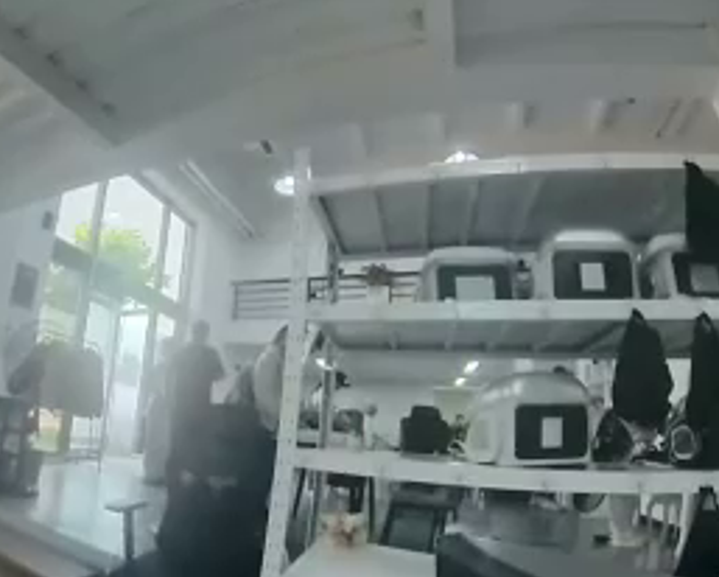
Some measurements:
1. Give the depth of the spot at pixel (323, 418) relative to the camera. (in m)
Looks like 1.664 m.
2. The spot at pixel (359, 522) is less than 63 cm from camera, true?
No
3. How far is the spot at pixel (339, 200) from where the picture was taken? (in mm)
Approximately 1487 mm.
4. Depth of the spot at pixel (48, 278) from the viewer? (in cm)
Its depth is about 353.6 cm.
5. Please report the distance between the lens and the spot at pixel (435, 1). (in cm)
174.0 cm.
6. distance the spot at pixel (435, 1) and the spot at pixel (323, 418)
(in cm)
They're about 175.8 cm apart.
